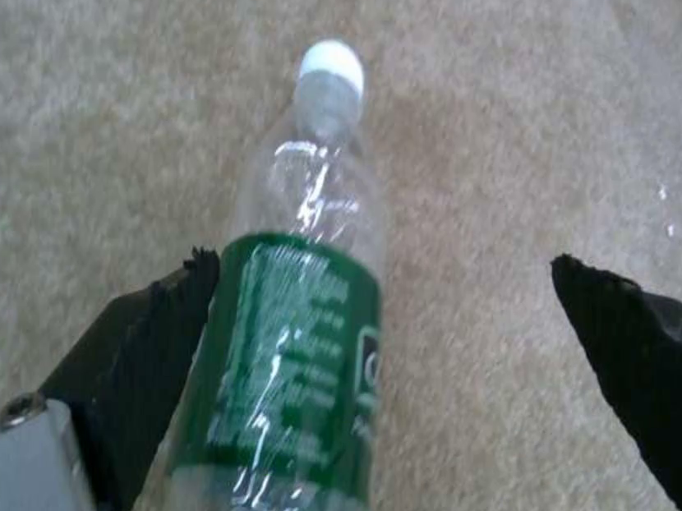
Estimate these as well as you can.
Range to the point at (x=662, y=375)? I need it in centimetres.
8.1
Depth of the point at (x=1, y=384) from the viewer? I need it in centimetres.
14.2
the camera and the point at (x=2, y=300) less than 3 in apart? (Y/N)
N
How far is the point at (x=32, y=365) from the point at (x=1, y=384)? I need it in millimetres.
9
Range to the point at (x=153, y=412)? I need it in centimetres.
8.9
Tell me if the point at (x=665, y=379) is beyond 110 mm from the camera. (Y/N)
N
